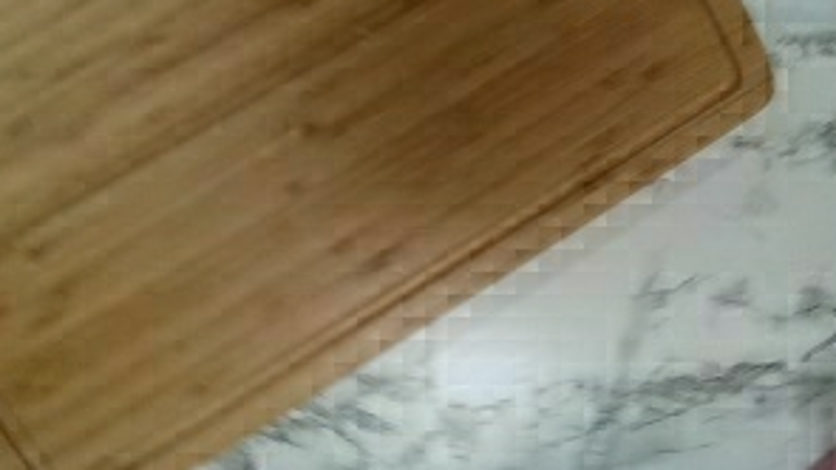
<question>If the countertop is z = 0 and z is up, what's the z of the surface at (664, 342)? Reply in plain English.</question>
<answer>Relative to the countertop, the height of the surface at (664, 342) is 0.0 cm.</answer>
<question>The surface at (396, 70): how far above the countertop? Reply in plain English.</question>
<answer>The surface at (396, 70) is 1.5 cm above the countertop.</answer>
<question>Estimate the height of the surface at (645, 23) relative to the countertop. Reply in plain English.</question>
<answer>Relative to the countertop, the height of the surface at (645, 23) is 1.7 cm.</answer>
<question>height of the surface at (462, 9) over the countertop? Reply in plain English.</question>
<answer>Measured up from the countertop, the surface at (462, 9) is at 1.5 cm.</answer>
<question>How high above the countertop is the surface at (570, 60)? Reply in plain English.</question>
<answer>The surface at (570, 60) is 1.6 cm above the countertop.</answer>
